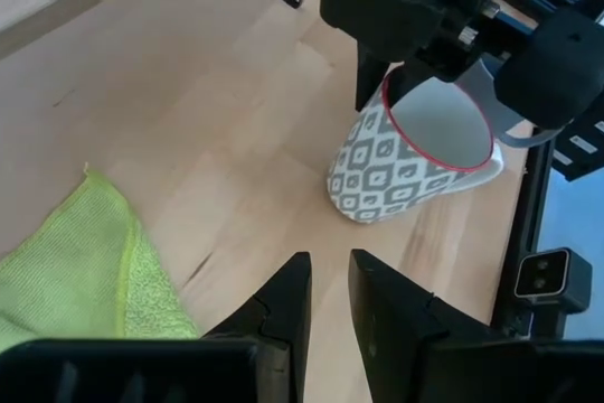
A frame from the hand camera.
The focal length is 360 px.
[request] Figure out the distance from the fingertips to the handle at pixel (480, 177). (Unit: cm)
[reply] 17
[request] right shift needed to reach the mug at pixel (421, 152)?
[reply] Yes.
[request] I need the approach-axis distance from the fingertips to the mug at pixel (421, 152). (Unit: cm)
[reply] 12
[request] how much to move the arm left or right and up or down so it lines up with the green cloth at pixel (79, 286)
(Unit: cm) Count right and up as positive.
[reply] -14, -7
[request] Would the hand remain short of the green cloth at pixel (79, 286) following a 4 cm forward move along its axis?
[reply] Yes.
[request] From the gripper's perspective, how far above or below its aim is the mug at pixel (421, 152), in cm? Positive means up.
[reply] 1
